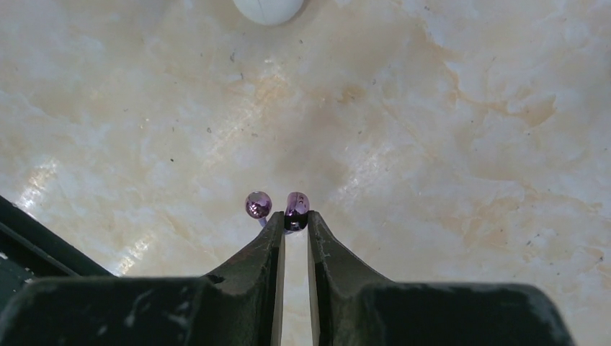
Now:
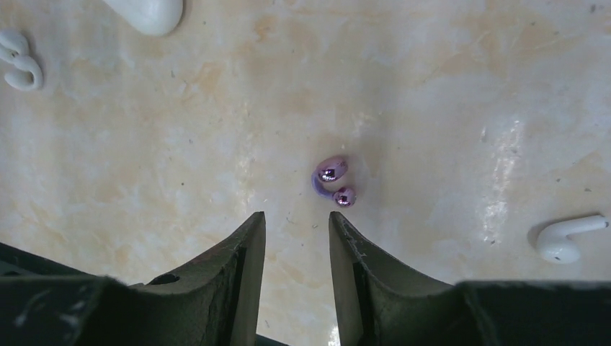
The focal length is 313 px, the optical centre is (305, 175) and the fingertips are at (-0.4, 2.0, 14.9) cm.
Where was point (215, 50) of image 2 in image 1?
[294, 74]
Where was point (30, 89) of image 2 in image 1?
out of view
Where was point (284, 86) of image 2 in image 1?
[332, 152]
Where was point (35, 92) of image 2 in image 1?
out of view
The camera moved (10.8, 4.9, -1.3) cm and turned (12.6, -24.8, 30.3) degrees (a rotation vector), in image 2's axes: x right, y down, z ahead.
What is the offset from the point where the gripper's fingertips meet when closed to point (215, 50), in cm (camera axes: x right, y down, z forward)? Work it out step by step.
Same point in image 1: (294, 74)
Lens distortion: small
Corrected for the turn = (294, 74) rotated by (-12.6, 24.8, -30.3) degrees = (394, 124)
Shift in x = 394 - 215 = 179 px
Pixels from centre = 394 - 305 = 89 px
Depth = (focal length · move right - pixels from centre · move ahead) / shift = (313 · 10.8 - 89 · (-1.3)) / 179 = (3380.4 - (-115.7)) / 179 = 3496.1 / 179 = 19.5 cm
Right of the camera = (x - centre x) · depth / focal length = (215 - 305) · 19.5 / 313 = -5.6 cm
Down from the camera = (y - centre y) · depth / focal length = (50 - 175) · 19.5 / 313 = -7.8 cm
Offset = (right, down, depth) - fingertips = (-5.6, -7.8, 19.5) - (-0.4, 2.0, 14.9) = (-5.2, -9.8, 4.6) cm
Would closing now pinch that exact spot? no
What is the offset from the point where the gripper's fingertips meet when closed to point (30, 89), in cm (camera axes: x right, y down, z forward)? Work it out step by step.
Same point in image 1: out of view, so can't triangulate
Depth ≈ 24.7 cm
Right of the camera ≈ -22.1 cm
Down from the camera ≈ -6.8 cm
Offset = (right, down, depth) - fingertips = (-22.1, -6.8, 24.7) - (-0.4, 2.0, 14.9) = (-21.7, -8.8, 9.8) cm
Would closing now pinch that exact spot? no
